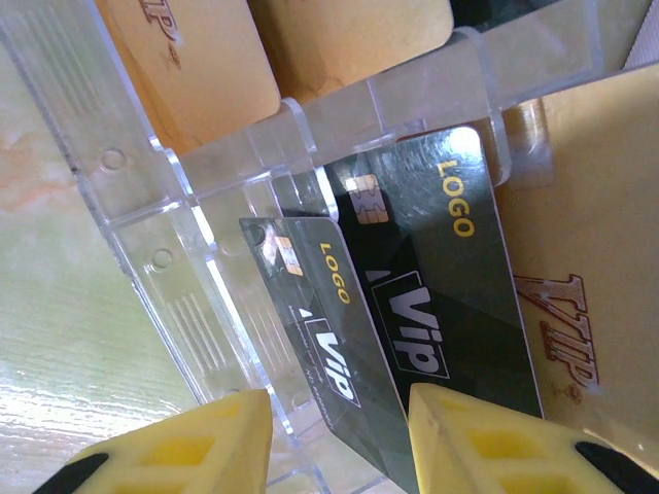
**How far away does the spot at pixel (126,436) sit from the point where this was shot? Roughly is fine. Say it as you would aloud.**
seven centimetres

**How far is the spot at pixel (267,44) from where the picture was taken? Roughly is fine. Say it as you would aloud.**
eight centimetres

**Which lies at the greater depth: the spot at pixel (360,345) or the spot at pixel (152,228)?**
the spot at pixel (152,228)

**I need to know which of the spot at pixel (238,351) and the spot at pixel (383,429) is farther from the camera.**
the spot at pixel (238,351)

